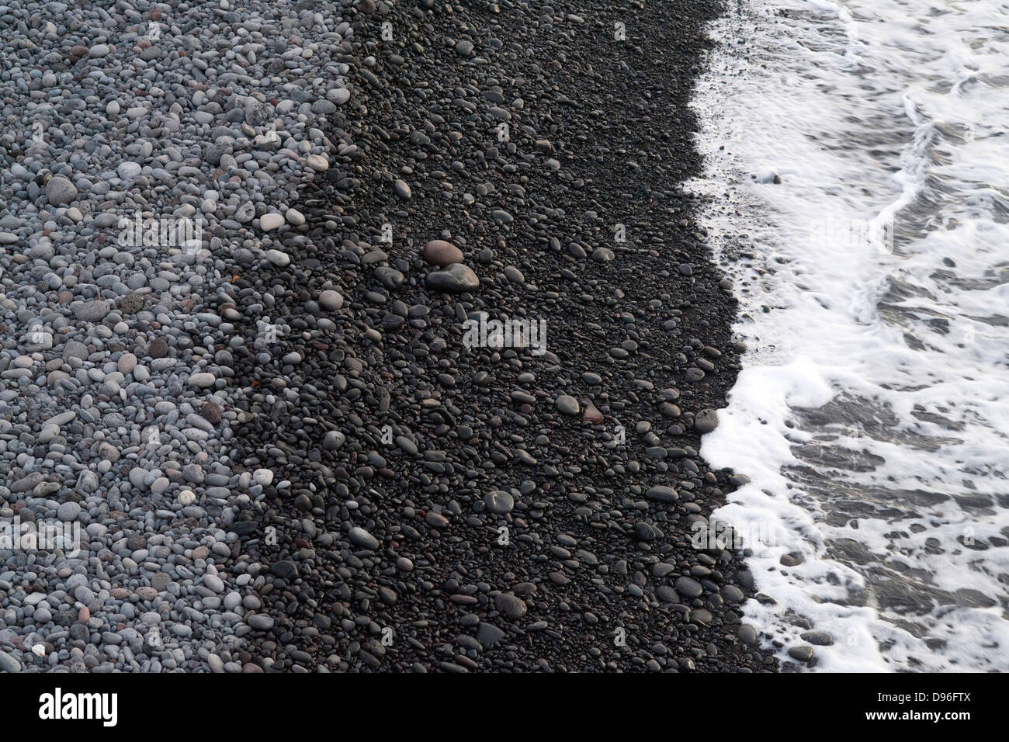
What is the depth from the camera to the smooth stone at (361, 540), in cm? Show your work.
Opposite edges: (348, 531), (378, 547)
Physical size parallel to the image plane: about 24.8 cm
Size in pixels = sqrt((378 - 348)^2 + (547 - 531)^2) = 34 px
Focal length: about 800 px
Depth = focal length * physical size / size in pixels = 800 * 24.8 / 34 = 583.5 cm
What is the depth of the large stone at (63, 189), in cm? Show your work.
Opposite edges: (45, 192), (77, 192)
Physical size parallel to the image plane: about 28.9 cm
Size in pixels = 77 - 45 = 32 px
Depth = focal length * physical size / size in pixels = 800 * 28.9 / 32 = 722.5 cm
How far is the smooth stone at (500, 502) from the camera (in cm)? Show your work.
Opposite edges: (484, 502), (514, 502)
Physical size parallel to the image plane: about 22.9 cm
Size in pixels = 514 - 484 = 30 px
Depth = focal length * physical size / size in pixels = 800 * 22.9 / 30 = 610.7 cm
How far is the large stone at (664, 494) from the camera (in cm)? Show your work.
Opposite edges: (646, 491), (678, 497)
Physical size parallel to the image plane: about 26.4 cm
Size in pixels = sqrt((678 - 646)^2 + (497 - 491)^2) = 33 px
Depth = focal length * physical size / size in pixels = 800 * 26.4 / 33 = 640.0 cm
